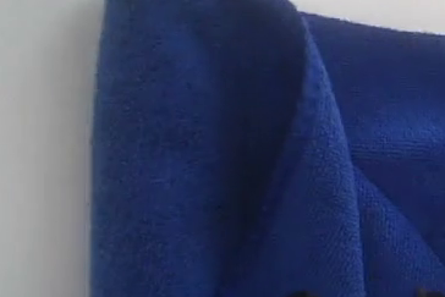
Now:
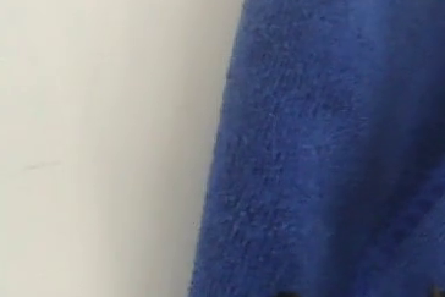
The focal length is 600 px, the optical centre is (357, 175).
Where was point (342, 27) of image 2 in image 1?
[172, 90]
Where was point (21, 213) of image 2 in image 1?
out of view
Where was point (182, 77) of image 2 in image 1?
[58, 153]
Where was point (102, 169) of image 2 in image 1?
[0, 239]
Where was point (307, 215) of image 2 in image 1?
[168, 242]
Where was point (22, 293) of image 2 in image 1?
out of view
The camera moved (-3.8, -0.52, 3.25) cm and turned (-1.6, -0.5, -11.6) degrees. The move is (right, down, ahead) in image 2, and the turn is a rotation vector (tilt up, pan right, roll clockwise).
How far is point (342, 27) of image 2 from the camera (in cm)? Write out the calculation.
Same point in image 1: (172, 90)
Lens distortion: small
With the camera's turn undone = (172, 90) rotated by (1.6, 0.5, 11.6) degrees = (199, 38)
Shift in x = 199 − 342 = -143 px
Pixels from centre = 199 − 357 = -158 px
Depth = (focal length × move right − pixels from centre × move ahead) / shift = (600 × (-3.8) − (-158) × 3.25) / (-143) = (-2280 − (-513.5)) / (-143) = -1766.5 / (-143) = 12.4 cm
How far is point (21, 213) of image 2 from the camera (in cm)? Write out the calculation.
Same point in image 1: out of view, so can't triangulate
Depth ≈ 11.1 cm
